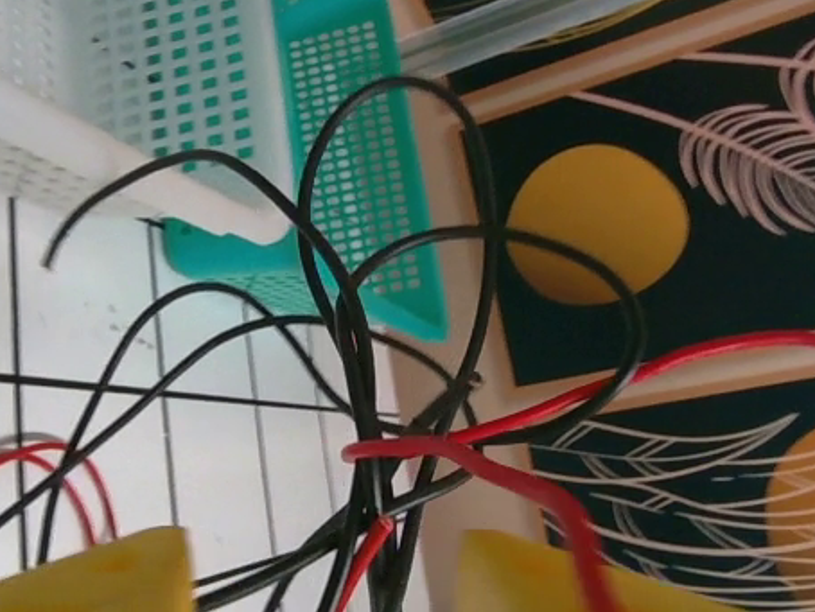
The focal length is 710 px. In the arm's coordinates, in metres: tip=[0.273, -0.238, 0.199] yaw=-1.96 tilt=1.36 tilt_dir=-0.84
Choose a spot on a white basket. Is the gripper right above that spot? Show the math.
White basket: at (45, 29)
Spot straight below the gripper: left of the picture
Offset right in the picture ≈ 0.041 m
Offset up in the picture ≈ 0.292 m
Picture right, in the arm's axes = (cos(yaw), sin(yaw)) = (cos(-1.96), sin(-1.96)) = (-0.379, -0.925)
Picture up, in the arm's axes = (-sin(yaw), cos(yaw)) = (0.925, -0.379)
Move = offset right · picture right + offset up · picture up = 0.041 · (-0.379, -0.925) + 0.292 · (0.925, -0.379) = (0.255, -0.149) m
New position = tip + move = (0.273, -0.238) + (0.255, -0.149) = (0.528, -0.387) m
Distance to move = √(0.255² + (-0.149)²) = 0.295 m
Lined up (within 0.02 m)? 0.295 ≥ 0.02, so no
